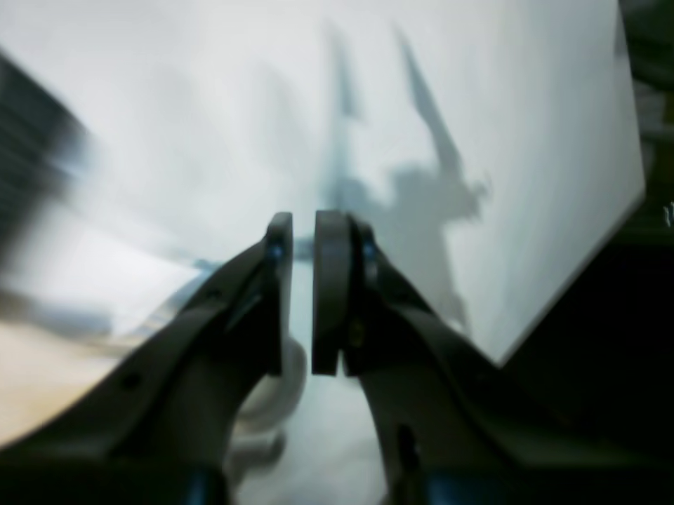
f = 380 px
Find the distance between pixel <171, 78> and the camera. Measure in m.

~0.170 metres

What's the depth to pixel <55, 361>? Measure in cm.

~14.5 centimetres

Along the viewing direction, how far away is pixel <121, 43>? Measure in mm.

~157 millimetres

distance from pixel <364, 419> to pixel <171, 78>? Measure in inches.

~8.4 inches

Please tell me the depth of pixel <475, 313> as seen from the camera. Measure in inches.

~11.8 inches

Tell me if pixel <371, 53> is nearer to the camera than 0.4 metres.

Yes

